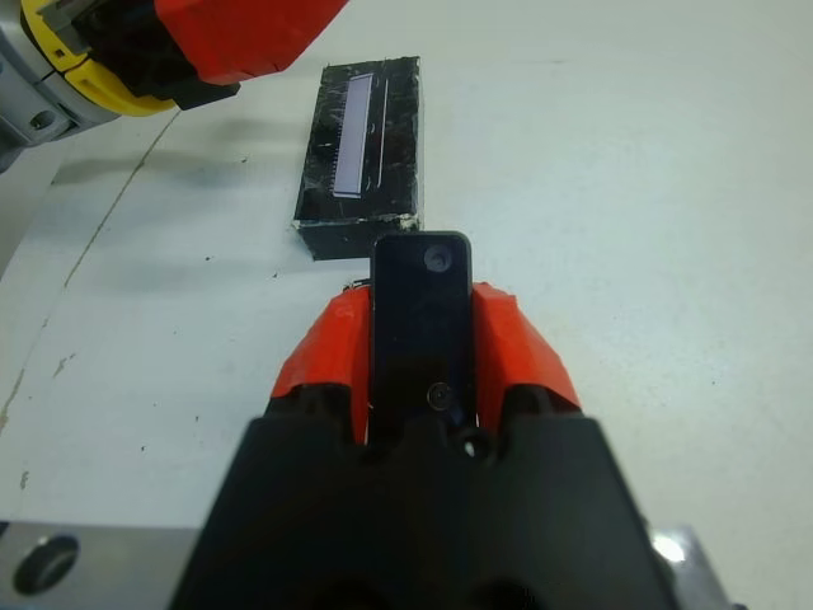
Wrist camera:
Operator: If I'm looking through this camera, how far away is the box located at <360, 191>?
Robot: 0.166 m
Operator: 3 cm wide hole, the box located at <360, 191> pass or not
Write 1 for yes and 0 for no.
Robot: 0
